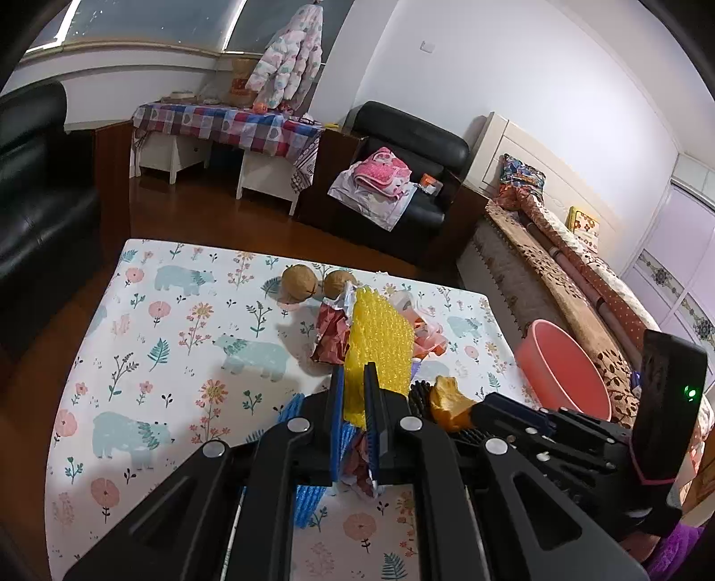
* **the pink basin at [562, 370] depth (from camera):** 415 millimetres
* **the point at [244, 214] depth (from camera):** 1358 millimetres
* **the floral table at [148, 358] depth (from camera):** 172 millimetres
